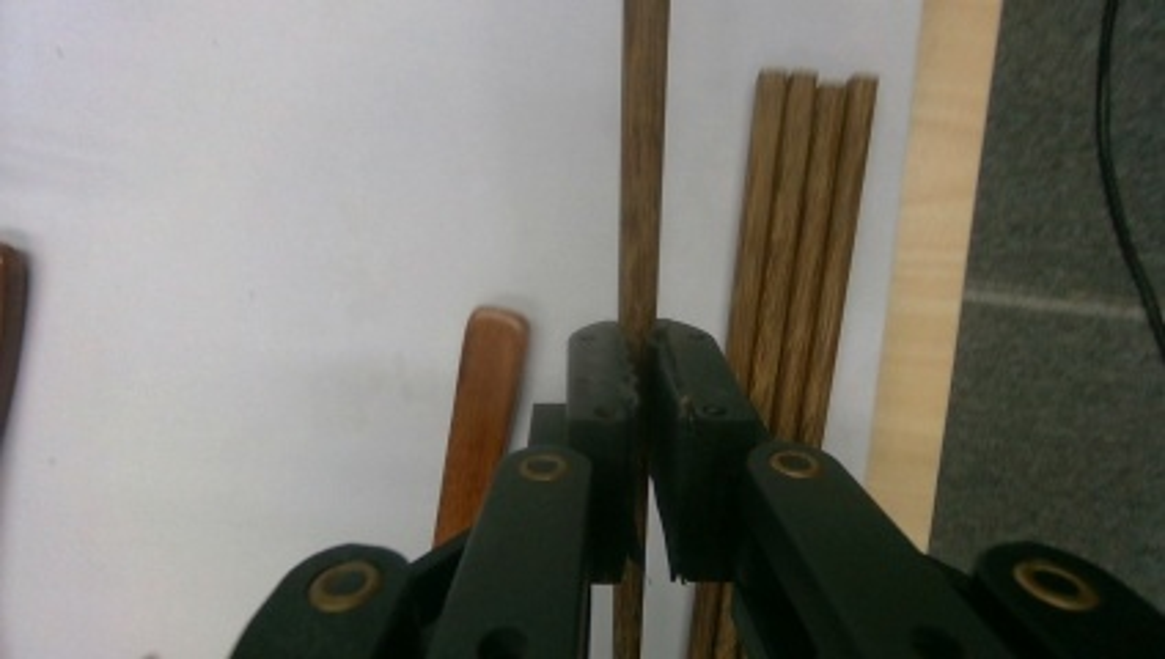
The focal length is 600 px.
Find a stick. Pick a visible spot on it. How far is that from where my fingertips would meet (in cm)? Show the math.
Where the fingertips would meet: pixel (629, 365), depth ≈ 11.2 cm
Stick: pixel (495, 341), depth ≈ 14.8 cm
Forward = object depth - fingertip depth = 14.8 - 11.2 = 3.6 cm
Right of the fingertips ≈ -3.0 cm
Down from the fingertips ≈ -0.4 cm
Distance = √(forward² + right² + down²) = √(3.6² + (-3.0)² + (-0.4)²) = 4.7 cm
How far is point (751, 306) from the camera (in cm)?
14.6
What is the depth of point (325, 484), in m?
0.161
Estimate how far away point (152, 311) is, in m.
0.163
